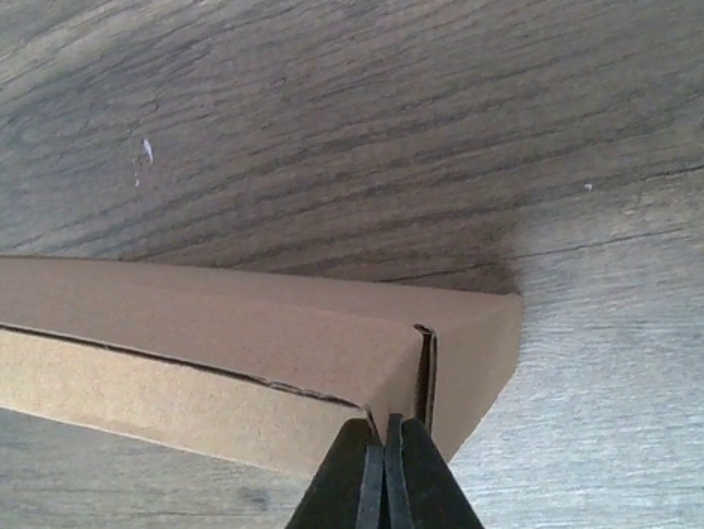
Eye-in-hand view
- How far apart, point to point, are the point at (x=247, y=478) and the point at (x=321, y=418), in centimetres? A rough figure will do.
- 21 cm
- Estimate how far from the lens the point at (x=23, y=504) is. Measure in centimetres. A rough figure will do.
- 34 cm
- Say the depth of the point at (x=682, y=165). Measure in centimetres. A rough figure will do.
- 20 cm
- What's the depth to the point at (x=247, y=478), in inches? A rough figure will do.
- 11 in
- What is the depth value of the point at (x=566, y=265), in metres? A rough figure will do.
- 0.22 m
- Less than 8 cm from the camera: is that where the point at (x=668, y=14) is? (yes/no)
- no
